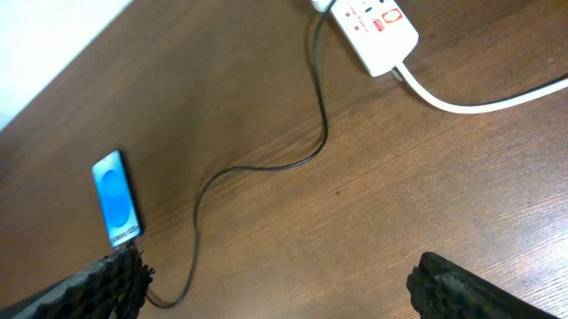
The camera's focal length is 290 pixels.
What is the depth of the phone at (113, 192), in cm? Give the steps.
Real size ≈ 15.5 cm
Endpoints: (104, 157), (127, 240)
Size in pixels = sqrt((127 - 104)^2 + (240 - 157)^2) = 86 px
Distance = focal length * real size / size in pixels = 290 * 15.5 / 86 = 52.3 cm
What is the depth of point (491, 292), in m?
0.06
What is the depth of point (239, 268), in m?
0.40
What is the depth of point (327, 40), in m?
0.39
